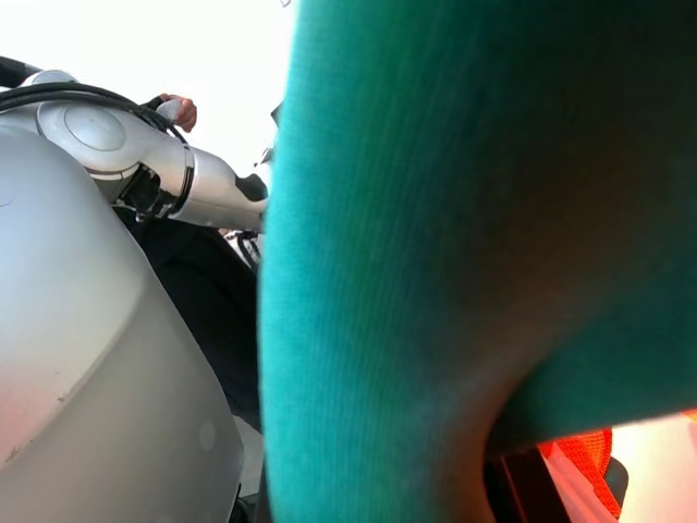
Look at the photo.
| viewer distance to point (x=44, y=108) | 10 in |
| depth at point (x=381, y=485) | 2 in |
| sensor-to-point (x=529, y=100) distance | 2 in |
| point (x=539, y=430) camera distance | 3 in |
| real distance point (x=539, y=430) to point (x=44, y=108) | 12 in |
